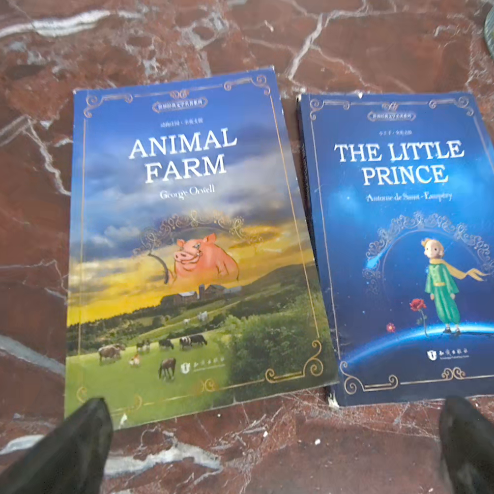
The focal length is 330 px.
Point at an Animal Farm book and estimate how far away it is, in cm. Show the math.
Position in the image: (198, 327)
Edge pixels: (166, 84), (203, 409)
Size in pixels = sqrt((203 - 166)^2 + (409 - 84)^2) = 327 px
Actual size: about 20.9 cm
Distance from the camera = focal length * actual size / size in pixels = 330 * 20.9 / 327 = 21.1 cm
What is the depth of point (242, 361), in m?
0.186
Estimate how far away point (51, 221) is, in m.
0.218
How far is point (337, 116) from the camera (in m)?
0.263
